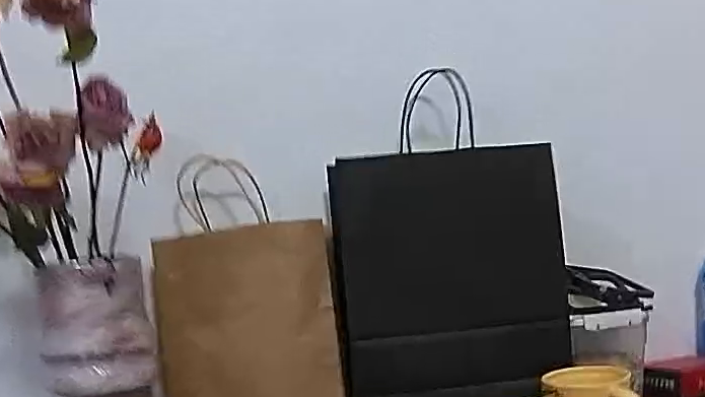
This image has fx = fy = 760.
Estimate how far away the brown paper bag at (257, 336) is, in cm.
89.7
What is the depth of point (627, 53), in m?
0.917
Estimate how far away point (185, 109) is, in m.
0.922
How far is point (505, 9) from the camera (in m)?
0.915
